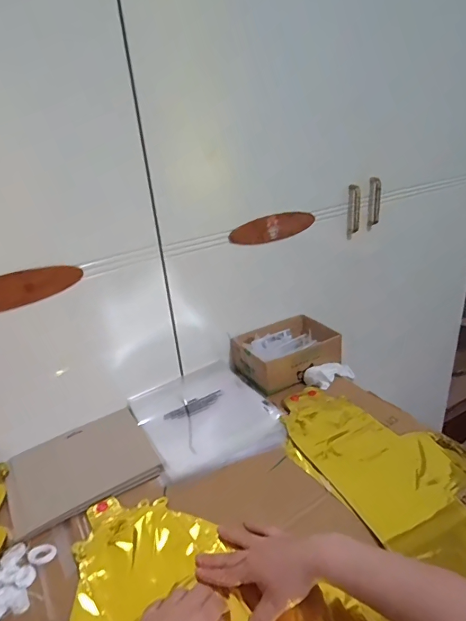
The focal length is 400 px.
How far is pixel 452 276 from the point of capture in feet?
3.935

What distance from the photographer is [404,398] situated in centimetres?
164.9

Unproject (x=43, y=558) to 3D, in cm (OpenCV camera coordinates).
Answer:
(-22.9, 30.0, 48.3)

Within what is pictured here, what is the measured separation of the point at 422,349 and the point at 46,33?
1.429 meters

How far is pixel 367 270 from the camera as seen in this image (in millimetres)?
1376

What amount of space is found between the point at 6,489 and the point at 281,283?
122.6 centimetres

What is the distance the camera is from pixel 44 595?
1.481ft

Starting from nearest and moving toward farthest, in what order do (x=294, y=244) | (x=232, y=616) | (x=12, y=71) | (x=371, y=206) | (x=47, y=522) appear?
(x=232, y=616) → (x=47, y=522) → (x=12, y=71) → (x=371, y=206) → (x=294, y=244)

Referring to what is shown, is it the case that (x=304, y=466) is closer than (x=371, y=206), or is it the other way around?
(x=304, y=466)

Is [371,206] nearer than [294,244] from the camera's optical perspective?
Yes

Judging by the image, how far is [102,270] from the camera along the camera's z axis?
0.661 metres

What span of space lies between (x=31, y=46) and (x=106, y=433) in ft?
2.084

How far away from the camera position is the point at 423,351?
148.5cm

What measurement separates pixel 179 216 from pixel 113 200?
11.8cm

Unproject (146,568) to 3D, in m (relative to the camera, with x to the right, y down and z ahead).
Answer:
(-0.103, 0.306, 0.475)

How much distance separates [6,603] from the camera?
0.440 m

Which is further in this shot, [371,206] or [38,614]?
[371,206]

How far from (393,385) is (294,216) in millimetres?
1124

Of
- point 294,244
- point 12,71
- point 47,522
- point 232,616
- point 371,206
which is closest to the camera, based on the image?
point 232,616

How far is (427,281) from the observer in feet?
4.147

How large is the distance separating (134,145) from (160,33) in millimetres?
163

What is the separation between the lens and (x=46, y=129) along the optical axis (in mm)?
664

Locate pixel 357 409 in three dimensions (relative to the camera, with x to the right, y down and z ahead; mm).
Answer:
(211, 168, 682)
